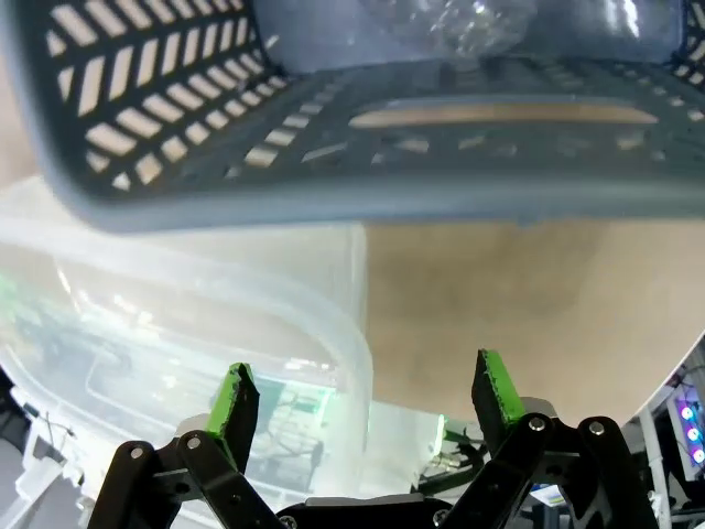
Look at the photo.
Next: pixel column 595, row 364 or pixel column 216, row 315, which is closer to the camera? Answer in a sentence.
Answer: Between pixel column 595, row 364 and pixel column 216, row 315, the lens is nearest to pixel column 595, row 364.
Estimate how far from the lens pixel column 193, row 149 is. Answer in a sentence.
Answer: Pixel column 193, row 149 appears at a camera distance of 0.107 m.
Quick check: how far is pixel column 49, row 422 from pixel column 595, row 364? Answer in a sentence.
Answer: From pixel column 49, row 422 to pixel column 595, row 364 it is 1.092 m.
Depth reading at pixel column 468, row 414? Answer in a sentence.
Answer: Relative to the camera, pixel column 468, row 414 sits at a depth of 0.291 m.
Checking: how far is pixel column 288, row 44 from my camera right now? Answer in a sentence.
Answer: In camera coordinates, pixel column 288, row 44 has a depth of 0.161 m.
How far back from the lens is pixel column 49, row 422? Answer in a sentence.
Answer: The distance from the camera to pixel column 49, row 422 is 0.740 m.
